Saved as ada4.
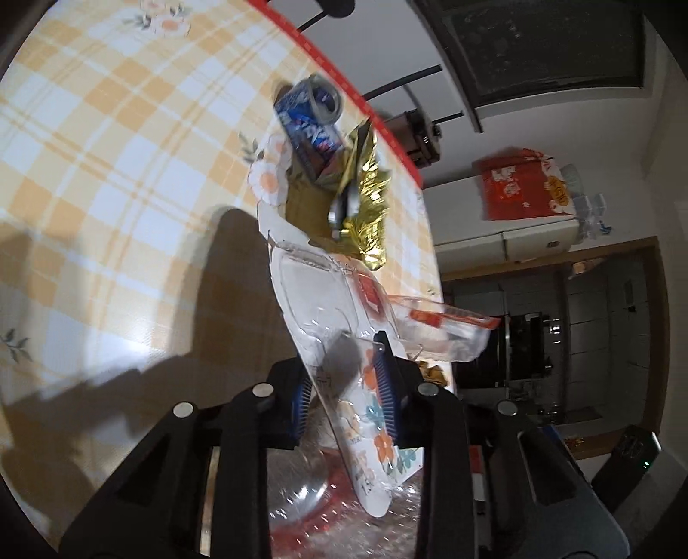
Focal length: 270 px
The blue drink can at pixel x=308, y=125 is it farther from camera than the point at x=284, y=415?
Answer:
yes
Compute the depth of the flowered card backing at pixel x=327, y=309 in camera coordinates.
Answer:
13 cm
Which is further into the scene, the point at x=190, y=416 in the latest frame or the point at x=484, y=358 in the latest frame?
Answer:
the point at x=484, y=358 in the latest frame
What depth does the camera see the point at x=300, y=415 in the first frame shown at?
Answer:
8 cm
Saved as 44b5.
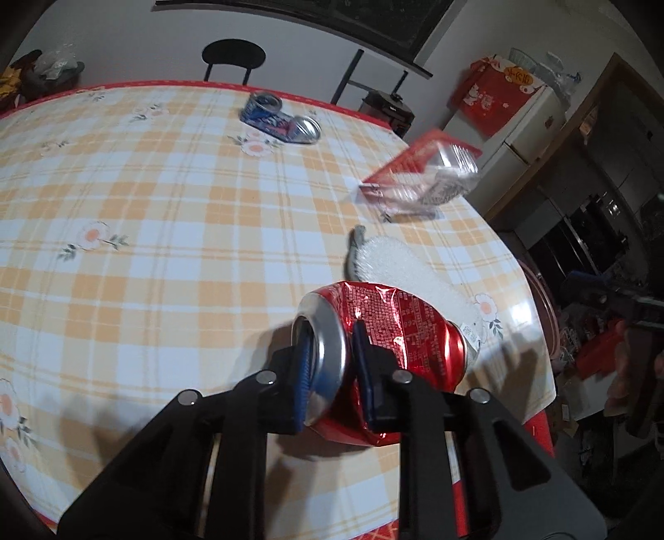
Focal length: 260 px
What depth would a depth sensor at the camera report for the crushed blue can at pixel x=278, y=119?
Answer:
32 cm
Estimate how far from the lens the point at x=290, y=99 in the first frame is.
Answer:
19 cm
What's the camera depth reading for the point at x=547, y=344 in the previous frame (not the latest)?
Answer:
268 cm
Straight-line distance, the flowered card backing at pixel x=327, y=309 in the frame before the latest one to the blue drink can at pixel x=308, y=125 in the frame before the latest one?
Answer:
17 cm
